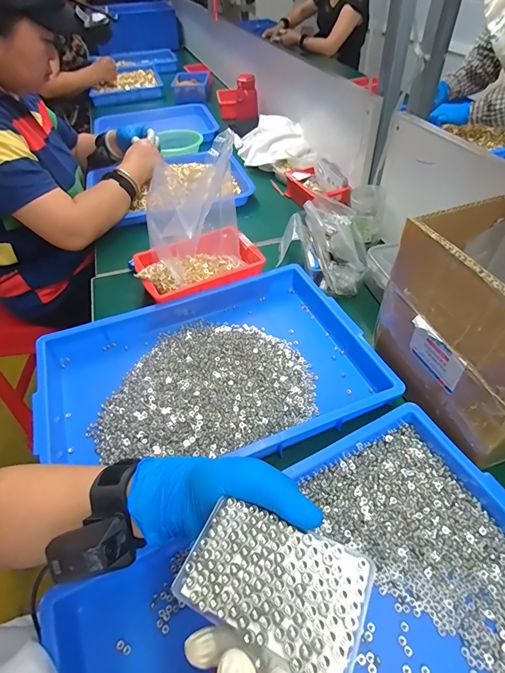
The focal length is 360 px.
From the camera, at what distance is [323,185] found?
0.793 meters

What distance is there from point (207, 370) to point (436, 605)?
35.7 centimetres

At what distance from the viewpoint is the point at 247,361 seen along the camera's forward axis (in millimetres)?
522

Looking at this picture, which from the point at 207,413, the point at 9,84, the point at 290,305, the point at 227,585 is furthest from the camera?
the point at 9,84

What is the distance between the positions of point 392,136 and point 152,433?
62.2 cm

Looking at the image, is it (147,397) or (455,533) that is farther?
(147,397)

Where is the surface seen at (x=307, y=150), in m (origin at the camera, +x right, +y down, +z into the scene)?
(0.142, -0.481, 0.933)

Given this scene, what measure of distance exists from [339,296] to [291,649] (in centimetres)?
51.9

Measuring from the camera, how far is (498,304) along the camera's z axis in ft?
1.006

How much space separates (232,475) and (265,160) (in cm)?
90.5

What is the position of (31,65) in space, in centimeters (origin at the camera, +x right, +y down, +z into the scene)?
(-43.2, -53.1, 70.8)

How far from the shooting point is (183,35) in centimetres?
215.1

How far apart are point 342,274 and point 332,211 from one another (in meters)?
0.154

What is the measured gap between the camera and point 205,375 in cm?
50.9

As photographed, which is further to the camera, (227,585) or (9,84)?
(9,84)

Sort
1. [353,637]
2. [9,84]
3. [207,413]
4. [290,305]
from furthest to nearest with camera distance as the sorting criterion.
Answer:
[9,84] > [290,305] > [207,413] > [353,637]

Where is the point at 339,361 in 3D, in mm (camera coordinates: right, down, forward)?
(128, 37, 533)

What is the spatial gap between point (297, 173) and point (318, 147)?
8.8cm

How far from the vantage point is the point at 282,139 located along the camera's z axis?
3.039ft

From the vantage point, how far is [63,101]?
144.1 centimetres

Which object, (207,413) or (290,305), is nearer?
(207,413)

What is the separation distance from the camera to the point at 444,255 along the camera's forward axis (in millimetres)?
351

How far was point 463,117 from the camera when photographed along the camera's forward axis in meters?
1.036
